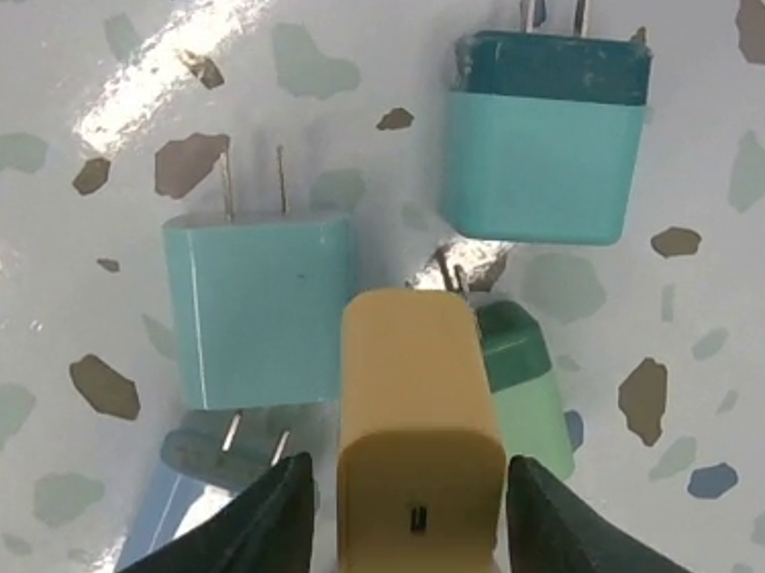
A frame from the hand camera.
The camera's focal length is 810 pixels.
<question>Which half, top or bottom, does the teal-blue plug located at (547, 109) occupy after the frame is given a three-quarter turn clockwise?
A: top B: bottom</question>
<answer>A</answer>
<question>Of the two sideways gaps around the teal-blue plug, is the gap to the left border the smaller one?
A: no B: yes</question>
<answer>A</answer>
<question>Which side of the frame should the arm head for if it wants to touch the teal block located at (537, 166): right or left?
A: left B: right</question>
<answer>B</answer>
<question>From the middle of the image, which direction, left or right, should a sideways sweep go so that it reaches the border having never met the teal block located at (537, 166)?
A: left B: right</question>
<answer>A</answer>
